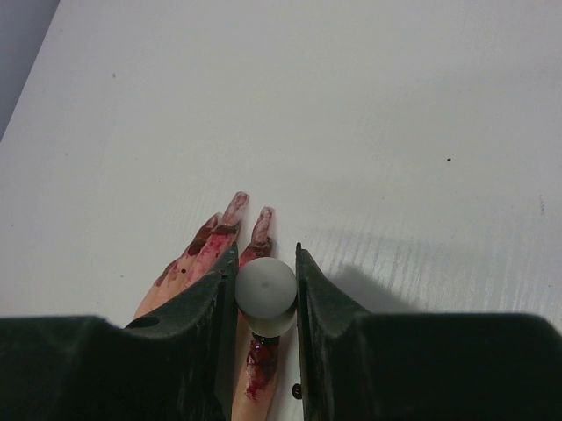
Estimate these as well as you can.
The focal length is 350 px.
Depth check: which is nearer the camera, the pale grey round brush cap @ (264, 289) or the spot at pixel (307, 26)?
the pale grey round brush cap @ (264, 289)

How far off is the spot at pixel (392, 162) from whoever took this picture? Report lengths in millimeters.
approximately 168 millimeters

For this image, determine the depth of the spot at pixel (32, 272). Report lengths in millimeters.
approximately 319 millimeters

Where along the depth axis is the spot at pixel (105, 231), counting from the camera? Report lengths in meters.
approximately 0.275 meters

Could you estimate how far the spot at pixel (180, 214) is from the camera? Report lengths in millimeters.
approximately 235 millimeters

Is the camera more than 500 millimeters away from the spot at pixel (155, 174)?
no

